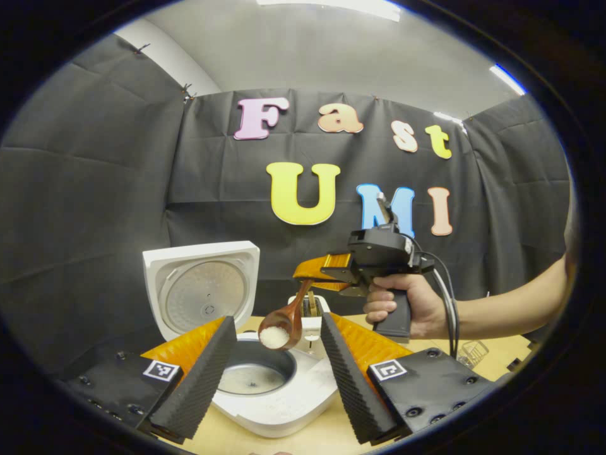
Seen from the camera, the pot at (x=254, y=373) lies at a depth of 0.382 m.
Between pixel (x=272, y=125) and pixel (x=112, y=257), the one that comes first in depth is pixel (x=112, y=257).
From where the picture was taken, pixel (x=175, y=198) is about 0.824 m away.
